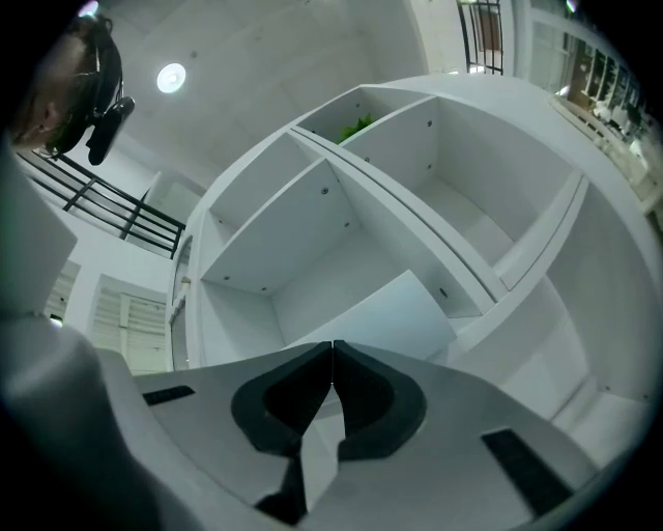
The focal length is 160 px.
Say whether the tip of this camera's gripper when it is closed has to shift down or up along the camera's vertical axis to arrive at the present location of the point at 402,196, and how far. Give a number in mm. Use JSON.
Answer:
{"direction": "up", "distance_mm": 129}

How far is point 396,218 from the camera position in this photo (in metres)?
0.159

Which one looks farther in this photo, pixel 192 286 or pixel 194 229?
pixel 194 229

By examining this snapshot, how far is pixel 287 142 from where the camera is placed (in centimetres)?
41.4

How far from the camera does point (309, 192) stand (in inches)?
11.18

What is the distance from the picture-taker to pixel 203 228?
0.405 meters

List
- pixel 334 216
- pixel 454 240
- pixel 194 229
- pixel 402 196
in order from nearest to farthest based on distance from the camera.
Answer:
pixel 454 240, pixel 402 196, pixel 334 216, pixel 194 229

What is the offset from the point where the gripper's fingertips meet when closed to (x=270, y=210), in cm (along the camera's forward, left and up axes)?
(17.2, 11.1, 15.8)

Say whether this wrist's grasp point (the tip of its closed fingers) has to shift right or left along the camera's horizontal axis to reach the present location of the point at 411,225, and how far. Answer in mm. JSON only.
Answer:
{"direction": "right", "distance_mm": 85}

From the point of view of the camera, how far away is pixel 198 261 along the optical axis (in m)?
0.331

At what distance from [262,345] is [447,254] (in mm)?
430

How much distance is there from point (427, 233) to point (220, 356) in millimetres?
398

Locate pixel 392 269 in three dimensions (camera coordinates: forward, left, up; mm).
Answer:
(362, -142, -10)

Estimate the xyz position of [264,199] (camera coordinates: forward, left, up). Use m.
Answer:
(0.531, 0.253, 0.243)

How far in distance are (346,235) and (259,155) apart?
0.385 meters

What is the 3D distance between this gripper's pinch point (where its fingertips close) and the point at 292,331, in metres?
0.366

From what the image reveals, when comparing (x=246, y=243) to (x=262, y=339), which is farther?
(x=262, y=339)

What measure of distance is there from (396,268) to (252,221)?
12.99 inches

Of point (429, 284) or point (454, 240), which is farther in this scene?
point (429, 284)

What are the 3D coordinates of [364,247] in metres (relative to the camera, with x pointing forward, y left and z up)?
(0.412, -0.084, 0.047)

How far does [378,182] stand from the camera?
0.581 feet

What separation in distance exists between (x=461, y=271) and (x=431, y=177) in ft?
1.363

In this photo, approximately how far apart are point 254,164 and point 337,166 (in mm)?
377

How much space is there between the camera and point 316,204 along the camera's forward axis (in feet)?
1.025

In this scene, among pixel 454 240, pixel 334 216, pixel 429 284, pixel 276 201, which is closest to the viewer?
pixel 454 240

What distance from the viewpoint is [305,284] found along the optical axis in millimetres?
456

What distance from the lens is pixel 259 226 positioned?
0.964 ft
